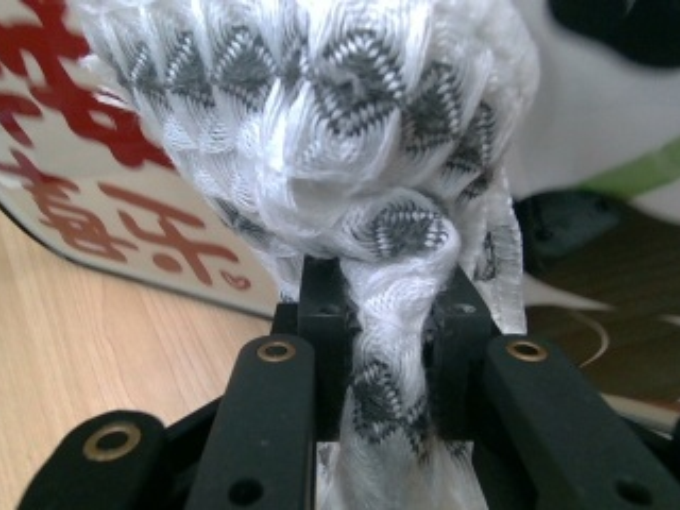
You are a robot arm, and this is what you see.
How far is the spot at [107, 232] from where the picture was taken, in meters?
0.177 meters

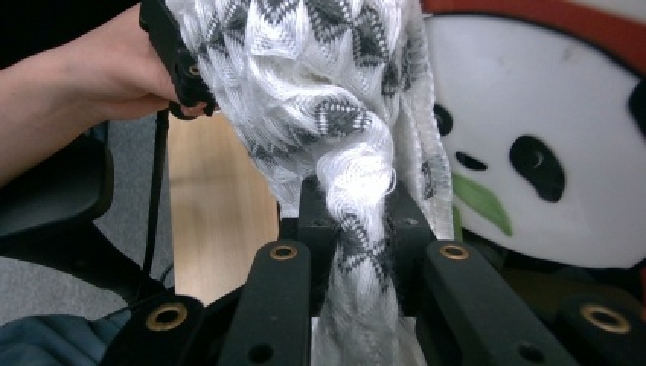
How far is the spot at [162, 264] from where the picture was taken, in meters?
1.042 meters

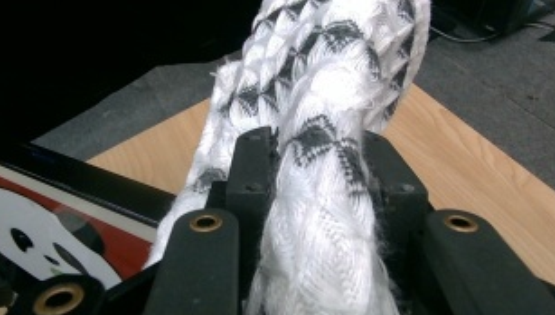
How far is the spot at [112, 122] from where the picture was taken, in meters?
1.279 meters

